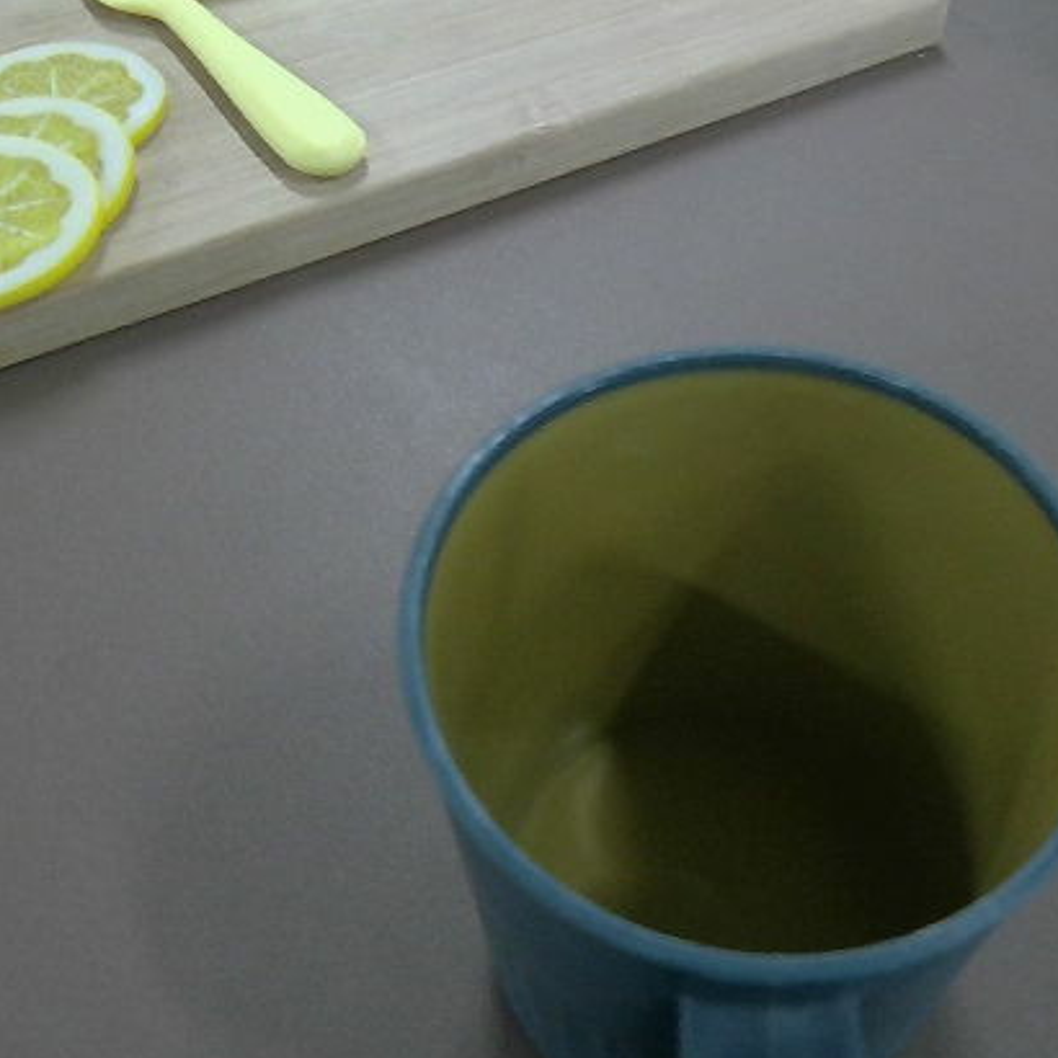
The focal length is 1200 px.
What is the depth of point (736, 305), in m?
0.310
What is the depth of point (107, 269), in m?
0.284
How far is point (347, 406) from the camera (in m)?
0.283
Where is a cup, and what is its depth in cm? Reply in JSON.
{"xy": [765, 641], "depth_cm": 20.4}
